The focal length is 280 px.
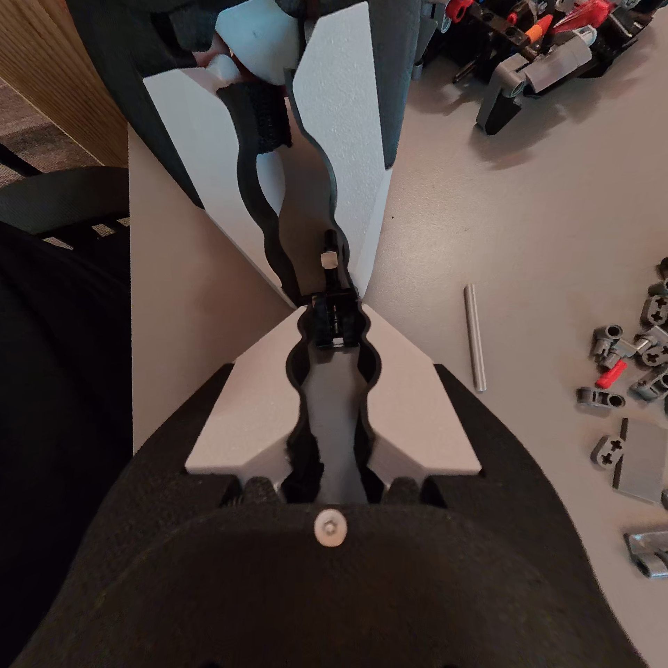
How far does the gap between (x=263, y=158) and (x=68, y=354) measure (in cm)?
17.2

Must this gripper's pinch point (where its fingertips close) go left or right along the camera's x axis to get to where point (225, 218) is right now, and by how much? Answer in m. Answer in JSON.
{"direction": "left", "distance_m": 0.045}

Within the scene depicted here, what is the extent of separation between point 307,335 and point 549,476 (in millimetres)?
131

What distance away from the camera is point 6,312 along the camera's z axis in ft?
0.527

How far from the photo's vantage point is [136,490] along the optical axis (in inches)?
2.29

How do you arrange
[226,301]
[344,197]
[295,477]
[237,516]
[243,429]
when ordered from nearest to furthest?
[237,516]
[243,429]
[344,197]
[295,477]
[226,301]

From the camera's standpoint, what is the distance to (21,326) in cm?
16.4

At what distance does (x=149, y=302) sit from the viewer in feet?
0.590

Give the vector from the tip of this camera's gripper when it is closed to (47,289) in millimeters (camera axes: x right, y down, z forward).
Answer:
(-191, -15, 33)

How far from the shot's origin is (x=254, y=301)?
0.170 metres

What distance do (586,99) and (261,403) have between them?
24.8 cm

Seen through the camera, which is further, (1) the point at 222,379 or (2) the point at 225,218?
(2) the point at 225,218

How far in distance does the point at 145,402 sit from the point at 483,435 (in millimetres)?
178

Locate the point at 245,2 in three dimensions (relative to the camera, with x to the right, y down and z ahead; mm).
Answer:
(-26, -96, 82)

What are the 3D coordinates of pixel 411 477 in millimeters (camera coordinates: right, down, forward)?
(18, 33, 65)

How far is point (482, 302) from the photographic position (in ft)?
0.497

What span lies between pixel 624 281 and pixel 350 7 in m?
0.171

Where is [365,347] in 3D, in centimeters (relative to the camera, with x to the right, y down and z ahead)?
(1.2, 0.5, 10.3)

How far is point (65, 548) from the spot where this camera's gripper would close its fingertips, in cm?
21.0

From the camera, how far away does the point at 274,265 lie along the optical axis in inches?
5.14

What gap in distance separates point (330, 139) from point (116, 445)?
0.712ft

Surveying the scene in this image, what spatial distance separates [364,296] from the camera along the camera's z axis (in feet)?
0.529

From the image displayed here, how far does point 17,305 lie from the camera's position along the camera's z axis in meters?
0.166

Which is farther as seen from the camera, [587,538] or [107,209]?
[107,209]

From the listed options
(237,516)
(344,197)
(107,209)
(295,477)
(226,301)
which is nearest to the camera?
(237,516)

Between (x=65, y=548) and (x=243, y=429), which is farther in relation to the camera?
(x=65, y=548)

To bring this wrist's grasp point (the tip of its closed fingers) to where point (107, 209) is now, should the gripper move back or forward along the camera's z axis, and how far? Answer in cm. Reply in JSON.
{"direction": "forward", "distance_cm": 24.1}
